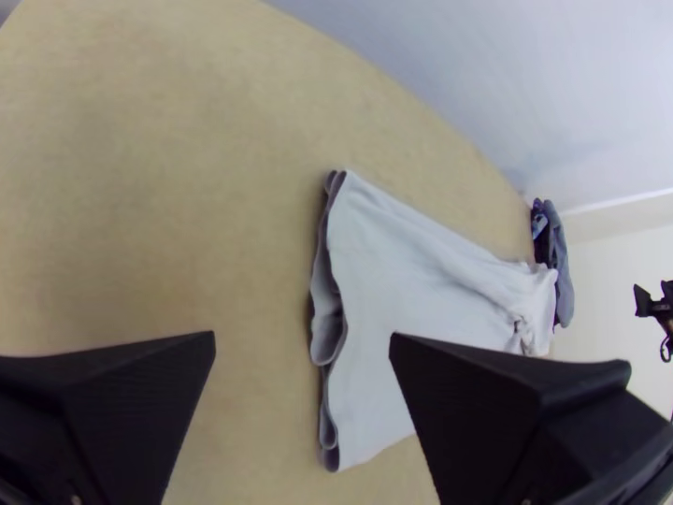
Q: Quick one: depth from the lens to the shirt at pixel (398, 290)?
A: I'd say 259 mm.
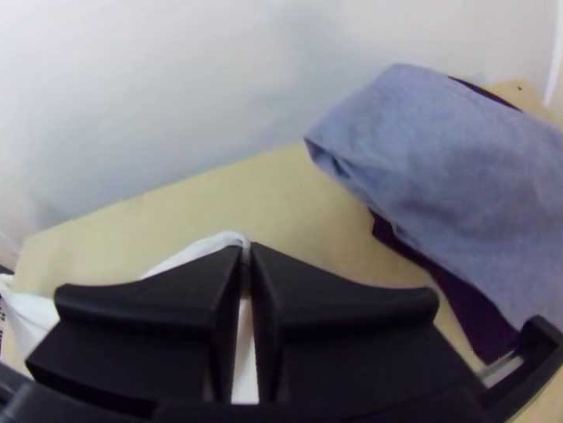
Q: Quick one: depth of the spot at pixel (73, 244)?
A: I'd say 404 mm.
